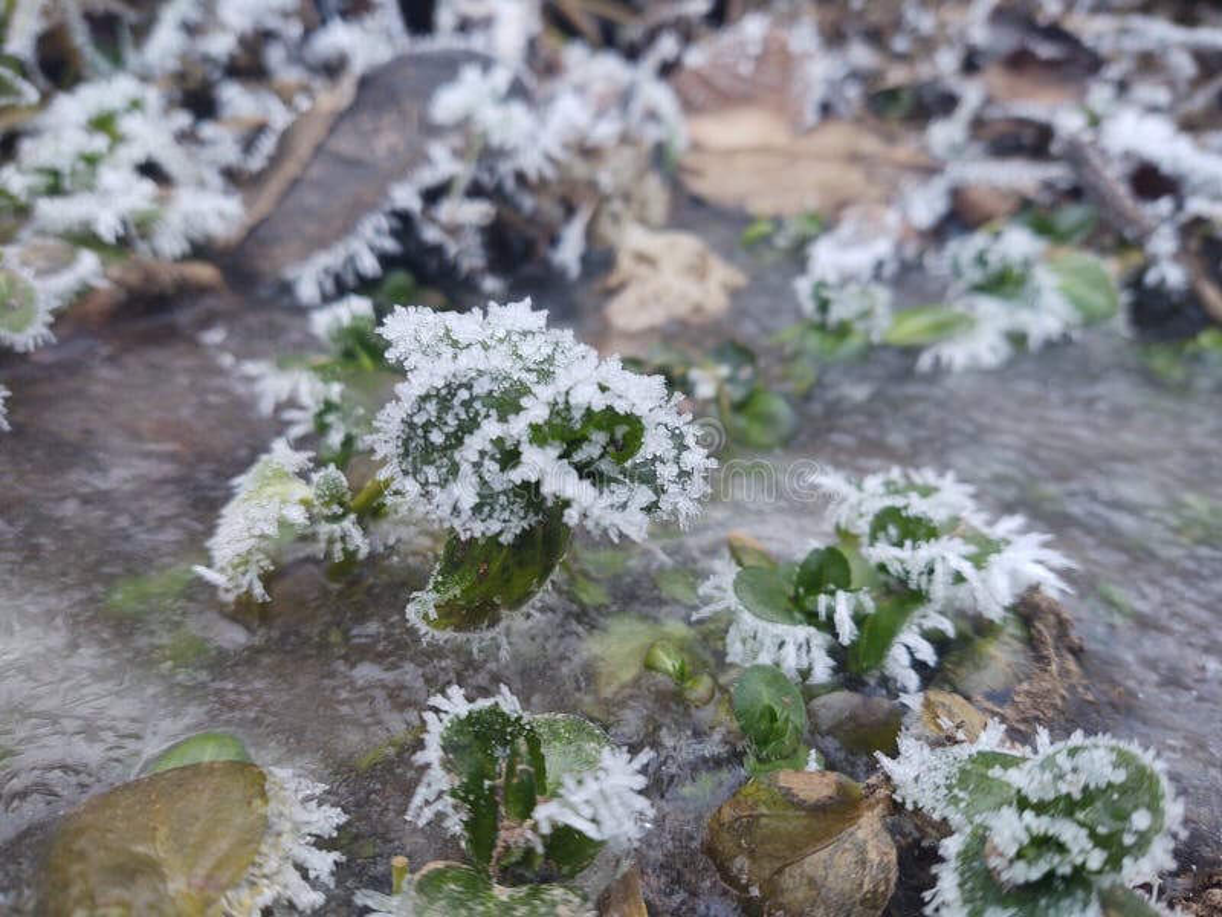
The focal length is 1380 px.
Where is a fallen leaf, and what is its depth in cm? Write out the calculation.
Location: (793, 164)
Edges: (680, 161), (931, 170)
Apparent size = sqrt((931 - 680)^2 + (170 - 161)^2) = 251 px
True size: about 6.5 cm
Depth = focal length * true size / apparent size = 1380 * 6.5 / 251 = 35.7 cm
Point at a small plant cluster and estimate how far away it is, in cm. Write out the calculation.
Location: (465, 454)
Edges: (235, 482), (694, 436)
Apparent size = sqrt((694 - 235)^2 + (482 - 436)^2) = 461 px
True size: about 5.1 cm
Depth = focal length * true size / apparent size = 1380 * 5.1 / 461 = 15.3 cm
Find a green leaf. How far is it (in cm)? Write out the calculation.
Location: (488, 772)
Edges: (478, 867), (495, 706)
Apparent size = sqrt((495 - 478)^2 + (867 - 706)^2) = 162 px
True size: about 1.7 cm
Depth = focal length * true size / apparent size = 1380 * 1.7 / 162 = 14.5 cm
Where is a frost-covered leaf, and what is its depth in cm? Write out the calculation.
Location: (530, 430)
Edges: (399, 387), (704, 485)
Apparent size = sqrt((704 - 399)^2 + (485 - 387)^2) = 320 px
True size: about 3.5 cm
Depth = focal length * true size / apparent size = 1380 * 3.5 / 320 = 15.1 cm
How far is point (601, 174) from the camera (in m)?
0.319
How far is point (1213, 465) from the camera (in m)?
0.246
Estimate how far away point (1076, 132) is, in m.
0.333
